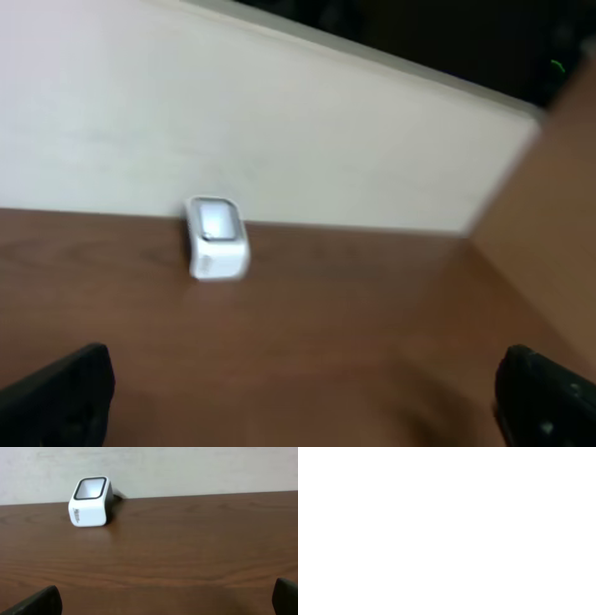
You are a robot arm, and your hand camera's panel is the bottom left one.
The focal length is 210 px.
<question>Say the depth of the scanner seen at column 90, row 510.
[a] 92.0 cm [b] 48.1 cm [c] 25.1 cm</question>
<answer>b</answer>
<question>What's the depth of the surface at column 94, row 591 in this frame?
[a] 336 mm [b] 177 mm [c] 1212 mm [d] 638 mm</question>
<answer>a</answer>
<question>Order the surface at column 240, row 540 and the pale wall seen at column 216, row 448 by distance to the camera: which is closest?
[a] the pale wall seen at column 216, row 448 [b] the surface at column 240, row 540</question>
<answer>b</answer>
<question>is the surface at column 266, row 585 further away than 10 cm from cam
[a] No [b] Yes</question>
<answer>b</answer>
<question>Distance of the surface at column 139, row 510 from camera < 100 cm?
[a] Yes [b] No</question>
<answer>a</answer>
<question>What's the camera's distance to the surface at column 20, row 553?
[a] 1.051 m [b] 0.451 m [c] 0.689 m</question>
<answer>b</answer>
